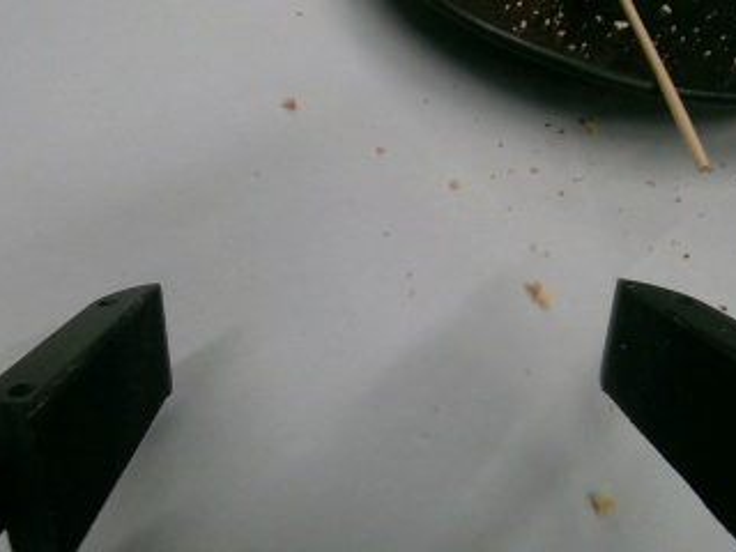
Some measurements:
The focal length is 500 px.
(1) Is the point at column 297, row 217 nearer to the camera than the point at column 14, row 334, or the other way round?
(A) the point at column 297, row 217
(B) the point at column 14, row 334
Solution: (B)
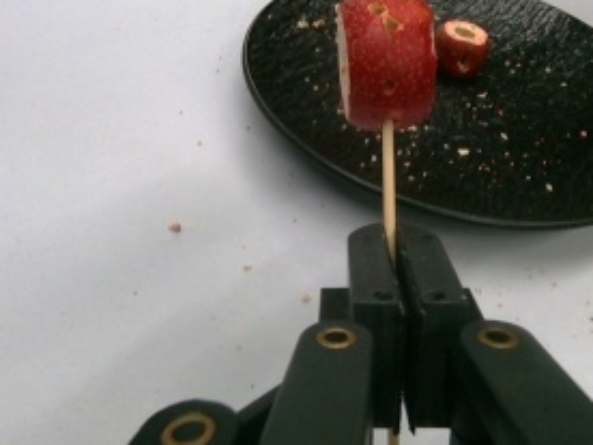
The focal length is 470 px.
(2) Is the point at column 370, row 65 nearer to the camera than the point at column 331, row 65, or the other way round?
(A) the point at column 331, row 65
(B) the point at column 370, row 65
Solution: (B)
